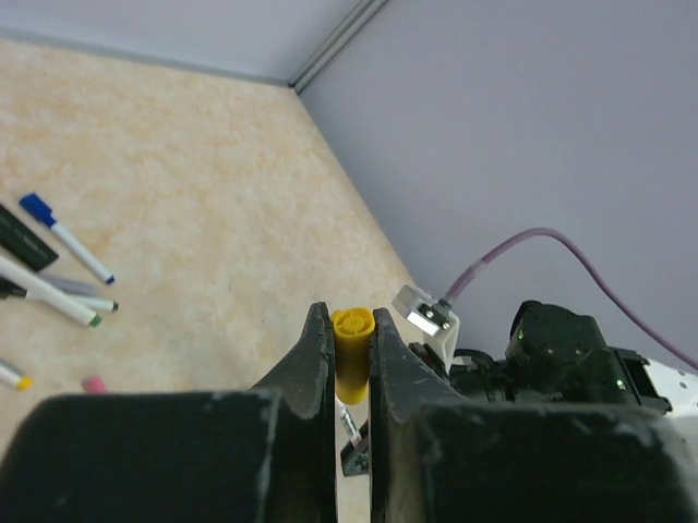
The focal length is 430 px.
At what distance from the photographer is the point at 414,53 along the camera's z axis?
805mm

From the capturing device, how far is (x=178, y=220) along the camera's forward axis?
50.0cm

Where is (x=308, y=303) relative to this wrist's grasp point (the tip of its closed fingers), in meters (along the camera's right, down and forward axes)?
(-0.066, 0.038, 0.446)

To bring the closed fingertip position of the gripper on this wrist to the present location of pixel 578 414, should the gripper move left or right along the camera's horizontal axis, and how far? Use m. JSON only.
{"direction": "right", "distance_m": 0.017}

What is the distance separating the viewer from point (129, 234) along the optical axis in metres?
0.444

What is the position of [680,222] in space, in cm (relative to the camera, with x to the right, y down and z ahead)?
(51.7, -6.2, 66.9)

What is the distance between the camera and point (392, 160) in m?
0.873

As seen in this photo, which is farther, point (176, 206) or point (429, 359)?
point (176, 206)

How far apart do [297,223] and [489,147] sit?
386mm

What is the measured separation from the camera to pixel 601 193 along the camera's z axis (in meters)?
0.712

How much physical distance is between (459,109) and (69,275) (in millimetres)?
679

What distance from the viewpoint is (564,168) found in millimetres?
730

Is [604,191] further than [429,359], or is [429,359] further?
[604,191]

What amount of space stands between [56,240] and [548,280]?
2.468ft

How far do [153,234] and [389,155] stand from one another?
0.537 metres

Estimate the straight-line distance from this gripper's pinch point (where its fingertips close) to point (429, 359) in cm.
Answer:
24.4

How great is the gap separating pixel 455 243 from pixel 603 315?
11.59 inches

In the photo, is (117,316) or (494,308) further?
(494,308)

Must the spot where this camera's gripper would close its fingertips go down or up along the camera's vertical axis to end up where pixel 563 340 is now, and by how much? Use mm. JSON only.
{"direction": "down", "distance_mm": 44}

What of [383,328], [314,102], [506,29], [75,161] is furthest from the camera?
[314,102]

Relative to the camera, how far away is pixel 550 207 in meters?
0.755

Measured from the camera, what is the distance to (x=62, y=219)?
40.0cm

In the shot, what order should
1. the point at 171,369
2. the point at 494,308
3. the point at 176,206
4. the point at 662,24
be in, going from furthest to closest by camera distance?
1. the point at 494,308
2. the point at 662,24
3. the point at 176,206
4. the point at 171,369

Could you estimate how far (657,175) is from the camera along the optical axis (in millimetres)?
669

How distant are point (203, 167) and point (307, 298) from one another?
0.227 m

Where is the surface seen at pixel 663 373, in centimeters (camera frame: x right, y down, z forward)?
(29.8, 10.7, 40.6)

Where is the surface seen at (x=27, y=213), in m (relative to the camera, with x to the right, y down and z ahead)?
(-0.295, -0.044, 0.380)
